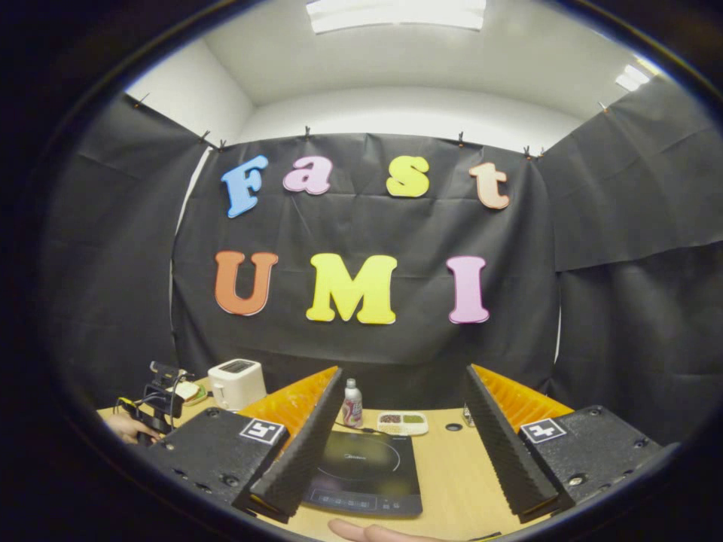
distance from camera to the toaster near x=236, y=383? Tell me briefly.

It's about 612 millimetres away.

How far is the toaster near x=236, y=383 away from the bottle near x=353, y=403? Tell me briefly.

The distance is about 376 millimetres.

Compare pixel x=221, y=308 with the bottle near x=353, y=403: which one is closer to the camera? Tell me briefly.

The bottle near x=353, y=403 is closer.

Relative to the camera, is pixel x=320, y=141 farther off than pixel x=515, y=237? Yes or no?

yes

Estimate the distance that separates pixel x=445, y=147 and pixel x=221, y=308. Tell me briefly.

They're about 1438 millimetres apart.

